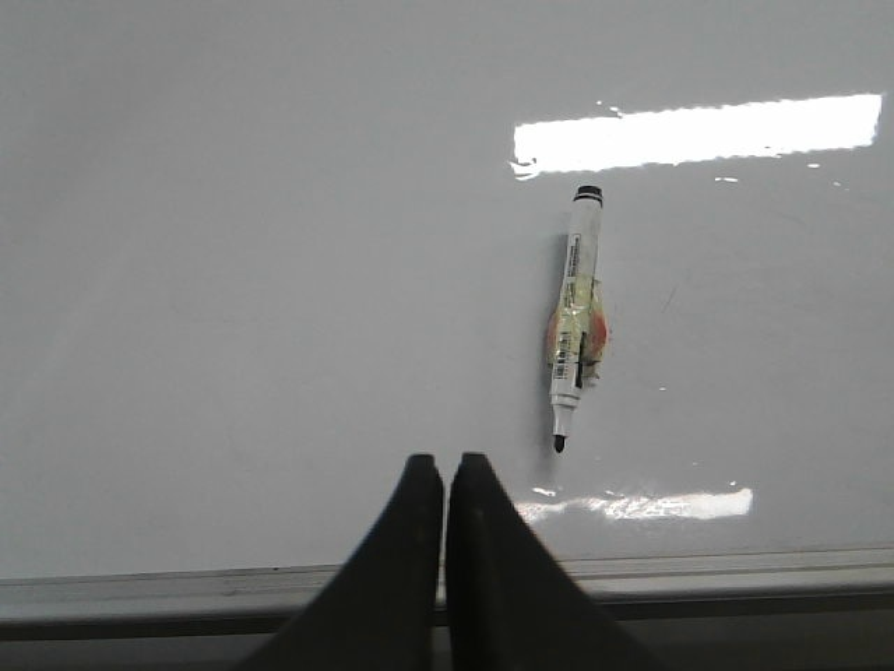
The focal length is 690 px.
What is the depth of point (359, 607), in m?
0.070
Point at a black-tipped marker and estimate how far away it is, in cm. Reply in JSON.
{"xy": [576, 319], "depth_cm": 33.8}
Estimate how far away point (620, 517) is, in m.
0.326
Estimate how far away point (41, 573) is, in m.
0.320
